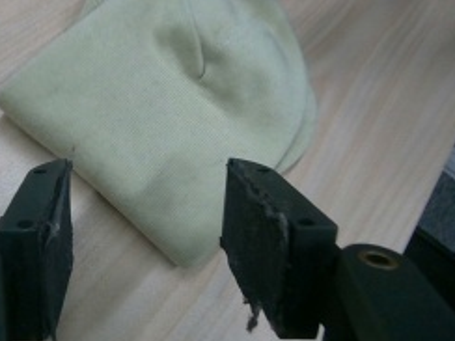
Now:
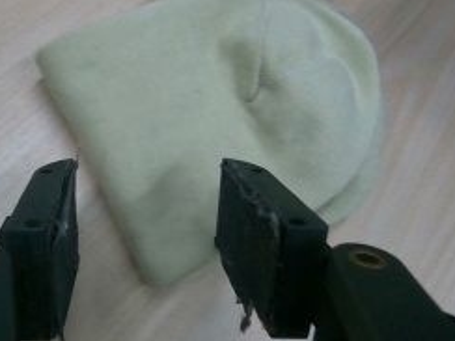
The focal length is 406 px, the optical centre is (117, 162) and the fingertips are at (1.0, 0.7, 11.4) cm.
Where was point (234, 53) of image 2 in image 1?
[171, 39]
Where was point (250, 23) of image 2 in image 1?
[175, 9]
